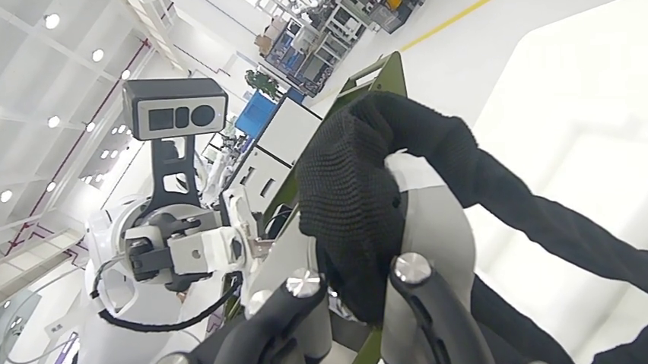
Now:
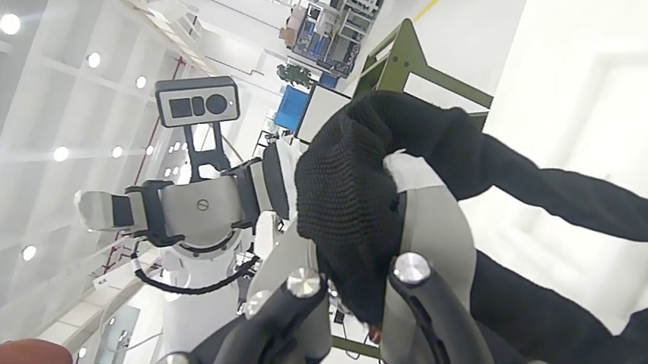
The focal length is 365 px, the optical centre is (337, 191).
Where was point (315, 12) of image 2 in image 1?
[295, 27]
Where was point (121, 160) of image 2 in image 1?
[56, 131]
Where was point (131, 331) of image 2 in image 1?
[26, 319]
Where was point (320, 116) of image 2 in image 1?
[283, 129]
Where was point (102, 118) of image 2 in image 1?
[47, 84]
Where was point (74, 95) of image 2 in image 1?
[22, 52]
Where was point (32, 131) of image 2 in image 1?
out of view
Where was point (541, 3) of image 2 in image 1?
[521, 65]
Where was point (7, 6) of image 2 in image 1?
out of view
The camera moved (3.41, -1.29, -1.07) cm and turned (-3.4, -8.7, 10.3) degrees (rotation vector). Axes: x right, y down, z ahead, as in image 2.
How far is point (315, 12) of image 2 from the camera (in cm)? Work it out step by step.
Same point in image 1: (295, 27)
Lens distortion: small
Without the rotation = (295, 27) rotated by (3.4, 8.7, -10.3) degrees = (319, 8)
Shift in x = 319 − 315 = 4 px, too small to triangulate
Depth ≈ 517.9 cm
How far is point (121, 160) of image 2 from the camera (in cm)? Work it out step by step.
Same point in image 1: (56, 131)
Lens distortion: too large to triangulate
Depth ≈ 578.7 cm
